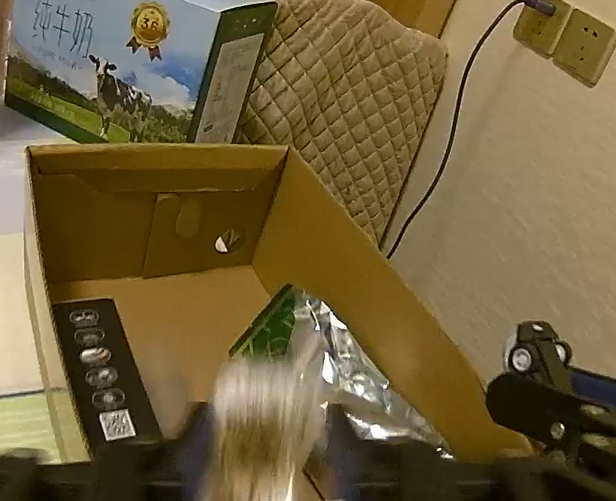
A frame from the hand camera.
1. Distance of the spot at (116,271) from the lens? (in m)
0.445
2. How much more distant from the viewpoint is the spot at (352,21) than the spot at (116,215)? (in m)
0.353
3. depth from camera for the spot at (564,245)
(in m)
0.742
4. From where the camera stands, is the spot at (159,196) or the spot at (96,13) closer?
spot at (159,196)
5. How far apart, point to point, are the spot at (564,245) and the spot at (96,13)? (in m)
0.668
